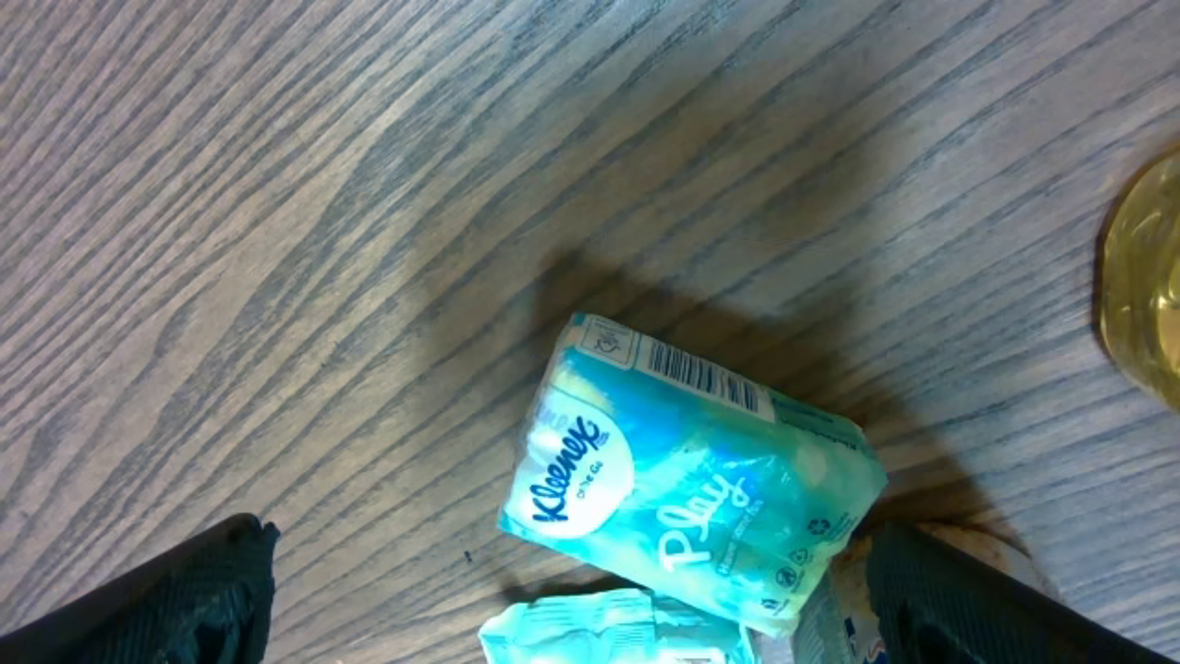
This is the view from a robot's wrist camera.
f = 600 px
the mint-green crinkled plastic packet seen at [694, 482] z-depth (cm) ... 13
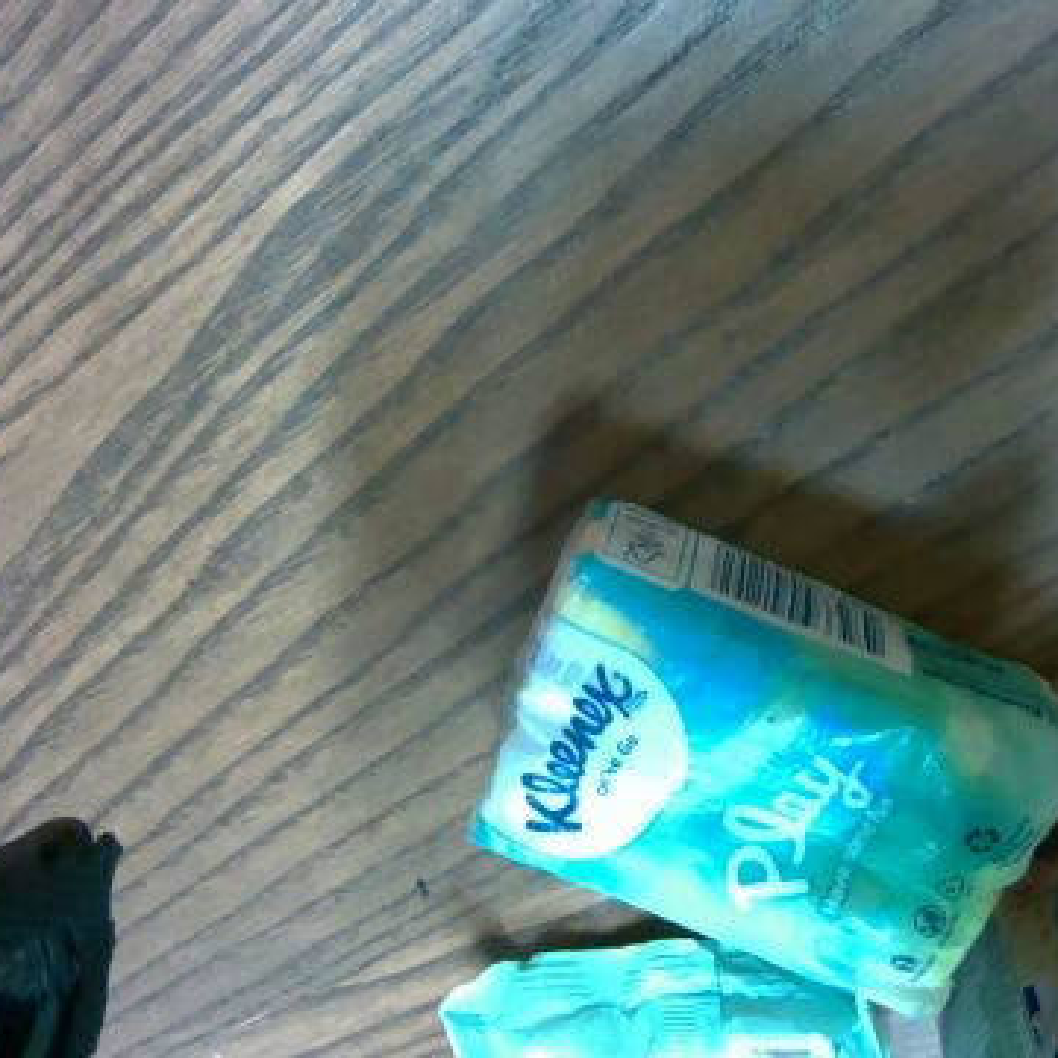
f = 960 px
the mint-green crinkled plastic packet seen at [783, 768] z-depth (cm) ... 13
